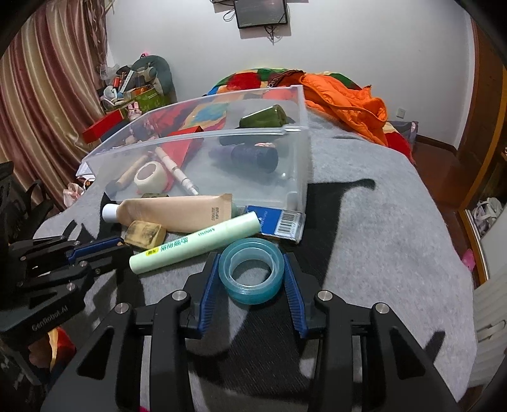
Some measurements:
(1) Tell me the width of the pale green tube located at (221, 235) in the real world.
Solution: roughly 0.6 inches
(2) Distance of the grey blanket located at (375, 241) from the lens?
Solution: roughly 5.0 inches
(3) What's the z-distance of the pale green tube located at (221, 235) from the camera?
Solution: roughly 5.2 inches
